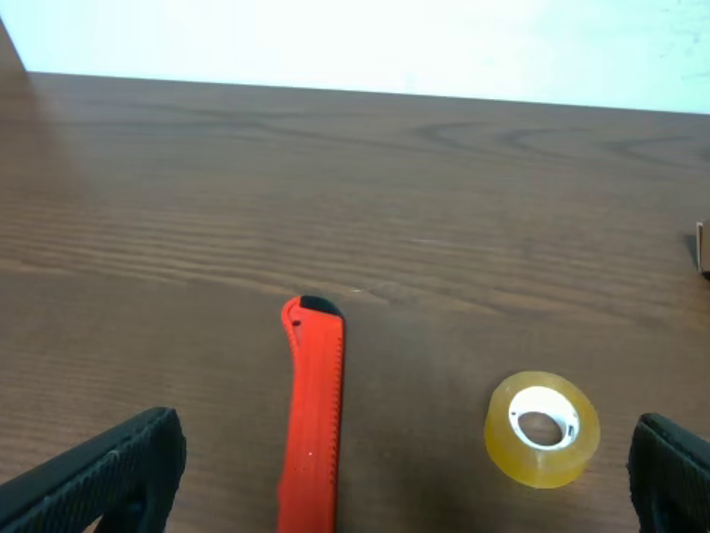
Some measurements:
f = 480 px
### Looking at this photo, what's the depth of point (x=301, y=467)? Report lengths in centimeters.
approx. 22.3 cm

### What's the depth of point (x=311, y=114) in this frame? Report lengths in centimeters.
approx. 53.7 cm

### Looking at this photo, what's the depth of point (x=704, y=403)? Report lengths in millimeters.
approx. 247 mm

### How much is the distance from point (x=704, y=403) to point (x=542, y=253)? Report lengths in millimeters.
approx. 142 mm

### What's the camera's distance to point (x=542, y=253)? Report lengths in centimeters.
approx. 34.6 cm

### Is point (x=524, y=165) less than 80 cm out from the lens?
yep

